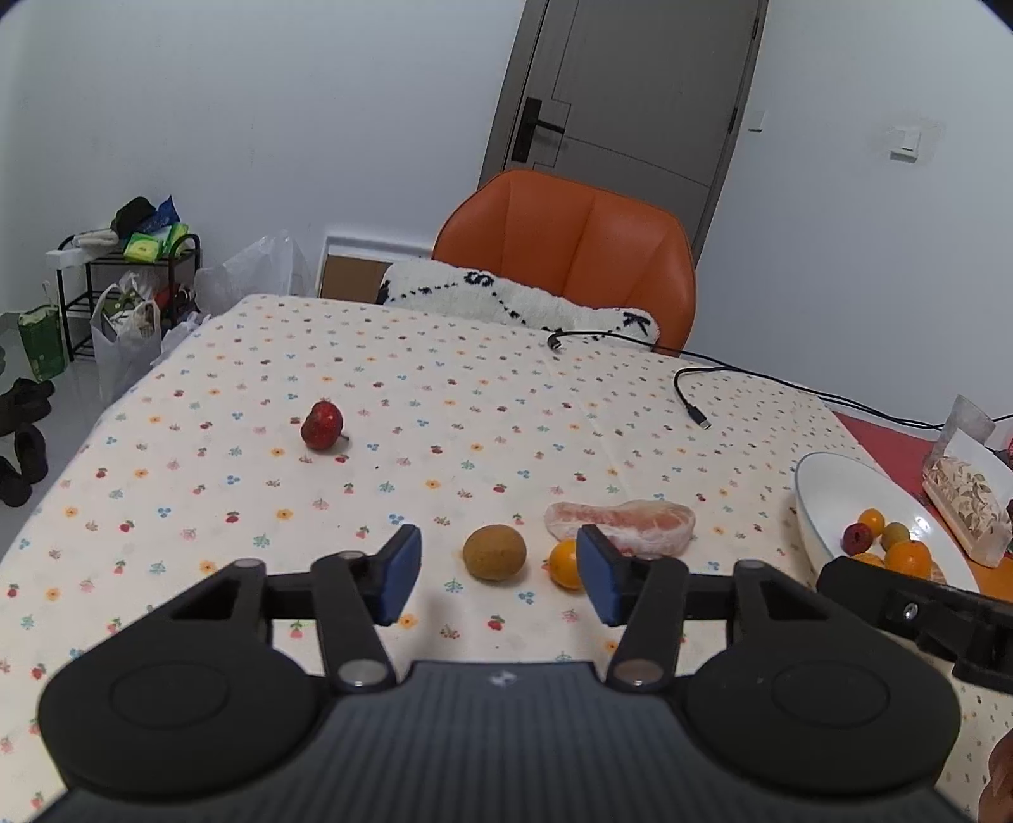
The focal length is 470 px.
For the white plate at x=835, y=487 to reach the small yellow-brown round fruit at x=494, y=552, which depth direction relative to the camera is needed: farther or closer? Closer
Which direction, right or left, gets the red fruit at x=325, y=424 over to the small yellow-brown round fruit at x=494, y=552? Right
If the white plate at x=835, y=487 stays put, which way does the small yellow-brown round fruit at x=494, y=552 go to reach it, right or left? Right
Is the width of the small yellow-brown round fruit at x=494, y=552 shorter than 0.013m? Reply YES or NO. NO
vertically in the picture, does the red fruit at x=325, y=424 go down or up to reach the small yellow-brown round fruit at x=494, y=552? Down
